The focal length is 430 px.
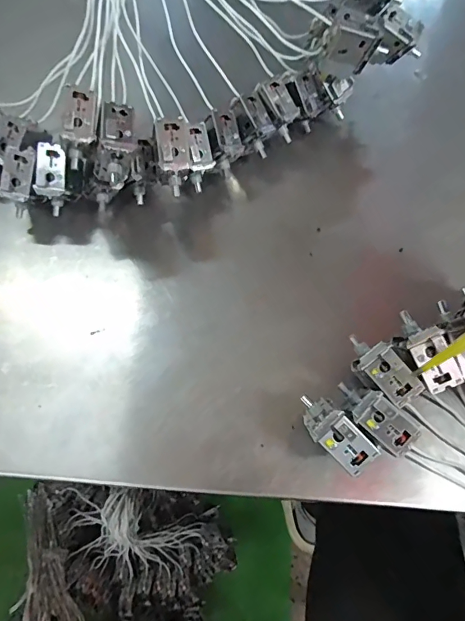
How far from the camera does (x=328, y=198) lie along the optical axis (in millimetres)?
400

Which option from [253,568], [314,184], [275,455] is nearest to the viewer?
[275,455]

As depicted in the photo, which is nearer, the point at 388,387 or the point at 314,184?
the point at 388,387

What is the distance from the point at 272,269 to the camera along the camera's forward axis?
34.9 centimetres

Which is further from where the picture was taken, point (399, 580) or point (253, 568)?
point (253, 568)

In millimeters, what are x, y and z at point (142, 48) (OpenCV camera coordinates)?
(-76, -220, 360)

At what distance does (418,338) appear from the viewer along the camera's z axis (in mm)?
265

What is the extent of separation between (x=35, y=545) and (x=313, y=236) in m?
0.66

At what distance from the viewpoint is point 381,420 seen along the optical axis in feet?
0.85

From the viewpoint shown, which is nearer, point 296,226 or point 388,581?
point 296,226

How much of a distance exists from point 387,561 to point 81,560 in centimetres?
56.3

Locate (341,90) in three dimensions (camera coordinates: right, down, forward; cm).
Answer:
(9.8, -19.9, 38.7)

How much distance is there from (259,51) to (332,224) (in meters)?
0.17

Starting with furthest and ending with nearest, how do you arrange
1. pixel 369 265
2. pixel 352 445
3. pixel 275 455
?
pixel 369 265 > pixel 275 455 > pixel 352 445

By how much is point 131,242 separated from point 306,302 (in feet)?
0.55

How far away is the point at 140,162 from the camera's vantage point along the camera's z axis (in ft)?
1.11

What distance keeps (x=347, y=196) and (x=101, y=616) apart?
33.76 inches

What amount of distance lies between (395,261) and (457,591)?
1.083ft

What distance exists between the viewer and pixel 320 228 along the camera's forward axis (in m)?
0.38

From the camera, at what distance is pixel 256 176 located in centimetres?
39.6

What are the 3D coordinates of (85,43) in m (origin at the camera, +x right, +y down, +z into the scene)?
(-0.121, -0.220, 0.352)

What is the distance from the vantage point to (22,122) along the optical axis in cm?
34.6

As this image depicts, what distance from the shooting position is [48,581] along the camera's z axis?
684mm
